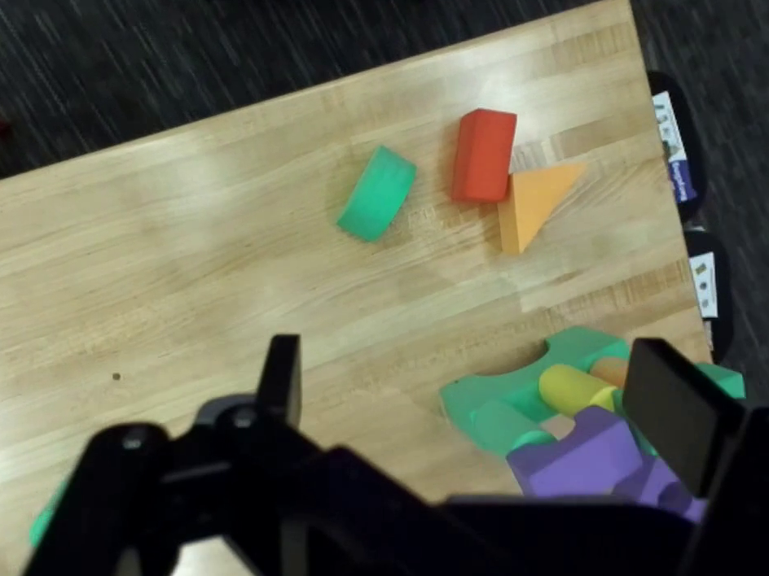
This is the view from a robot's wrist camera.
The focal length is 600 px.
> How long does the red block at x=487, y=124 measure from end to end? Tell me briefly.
77 mm or so.
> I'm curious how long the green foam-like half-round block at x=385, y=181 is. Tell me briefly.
Looks like 76 mm.
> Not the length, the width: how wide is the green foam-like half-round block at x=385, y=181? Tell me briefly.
41 mm or so.
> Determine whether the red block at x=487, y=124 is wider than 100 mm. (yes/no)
No
